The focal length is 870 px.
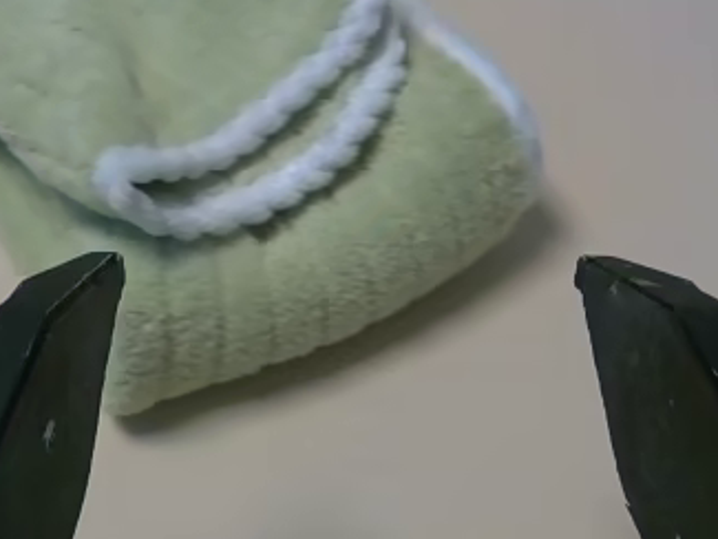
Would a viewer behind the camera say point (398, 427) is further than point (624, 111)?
No

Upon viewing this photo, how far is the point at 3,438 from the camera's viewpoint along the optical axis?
0.258 feet

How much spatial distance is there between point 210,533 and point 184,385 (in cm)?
3.0

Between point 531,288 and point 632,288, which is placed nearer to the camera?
point 632,288

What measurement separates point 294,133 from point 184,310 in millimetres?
46

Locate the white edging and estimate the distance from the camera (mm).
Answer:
(299,115), 191 mm

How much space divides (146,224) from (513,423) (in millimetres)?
86

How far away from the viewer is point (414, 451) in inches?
7.19

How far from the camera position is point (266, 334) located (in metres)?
0.181

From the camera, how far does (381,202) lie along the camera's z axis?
18.5cm

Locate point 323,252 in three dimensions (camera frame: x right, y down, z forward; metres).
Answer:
(-0.008, -0.003, 0.182)

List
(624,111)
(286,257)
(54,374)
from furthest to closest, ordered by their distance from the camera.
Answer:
(624,111), (286,257), (54,374)

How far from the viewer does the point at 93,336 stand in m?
0.107

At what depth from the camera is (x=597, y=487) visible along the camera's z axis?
181 millimetres

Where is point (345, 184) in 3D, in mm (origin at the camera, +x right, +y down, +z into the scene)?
(-3, -18, 187)

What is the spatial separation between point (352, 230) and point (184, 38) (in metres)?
0.063

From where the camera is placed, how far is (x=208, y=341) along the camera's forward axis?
0.576ft

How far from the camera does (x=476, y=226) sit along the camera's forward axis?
0.194 meters
